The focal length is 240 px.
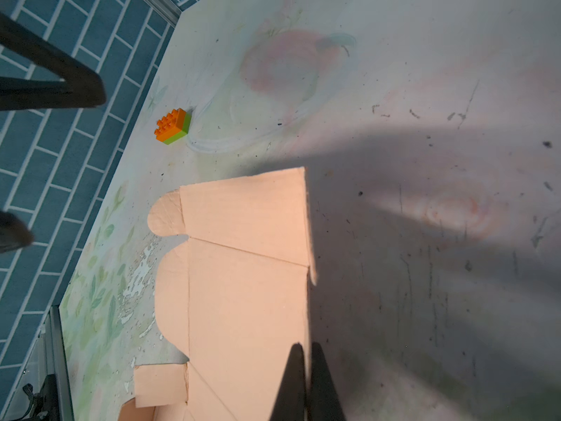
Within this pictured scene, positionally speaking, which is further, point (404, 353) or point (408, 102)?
point (408, 102)

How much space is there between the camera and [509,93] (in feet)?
0.397

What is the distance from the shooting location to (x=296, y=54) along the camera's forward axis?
0.261 m

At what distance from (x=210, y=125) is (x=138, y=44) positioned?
0.458 metres

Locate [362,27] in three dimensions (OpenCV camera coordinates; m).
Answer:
(0.074, -0.151, 0.209)

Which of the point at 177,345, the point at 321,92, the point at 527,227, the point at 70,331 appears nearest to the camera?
the point at 527,227

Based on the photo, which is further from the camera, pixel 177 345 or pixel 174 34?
pixel 174 34

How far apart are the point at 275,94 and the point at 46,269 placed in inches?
26.78

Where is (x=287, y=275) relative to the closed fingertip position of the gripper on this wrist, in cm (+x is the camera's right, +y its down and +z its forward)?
(-0.4, -2.6, 1.8)

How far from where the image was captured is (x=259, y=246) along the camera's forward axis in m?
0.124

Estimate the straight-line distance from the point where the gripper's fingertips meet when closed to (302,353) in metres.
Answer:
0.009

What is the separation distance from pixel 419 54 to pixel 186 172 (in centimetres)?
30.2

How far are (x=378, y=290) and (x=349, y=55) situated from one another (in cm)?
18.8

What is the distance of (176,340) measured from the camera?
7.77 inches

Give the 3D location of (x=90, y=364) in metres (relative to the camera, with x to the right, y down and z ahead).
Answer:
(-0.287, 0.220, 0.384)

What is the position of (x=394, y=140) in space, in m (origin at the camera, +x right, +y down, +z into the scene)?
(0.079, -0.045, 0.158)

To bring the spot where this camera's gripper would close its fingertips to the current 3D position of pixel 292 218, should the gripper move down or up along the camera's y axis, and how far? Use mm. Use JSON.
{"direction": "up", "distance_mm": 50}

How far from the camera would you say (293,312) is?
10.6 centimetres

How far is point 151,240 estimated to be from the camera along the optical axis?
0.364m

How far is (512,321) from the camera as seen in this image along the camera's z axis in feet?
0.311

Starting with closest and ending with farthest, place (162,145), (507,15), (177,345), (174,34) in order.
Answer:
1. (507,15)
2. (177,345)
3. (162,145)
4. (174,34)

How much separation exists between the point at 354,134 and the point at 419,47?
0.071 m

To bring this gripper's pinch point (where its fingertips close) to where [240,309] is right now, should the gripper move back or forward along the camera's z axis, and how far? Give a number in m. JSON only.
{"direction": "forward", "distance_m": 0.043}

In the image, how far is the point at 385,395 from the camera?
11.9 cm

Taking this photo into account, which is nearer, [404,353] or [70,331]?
[404,353]

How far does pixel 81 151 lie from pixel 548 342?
2.569 ft

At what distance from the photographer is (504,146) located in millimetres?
116
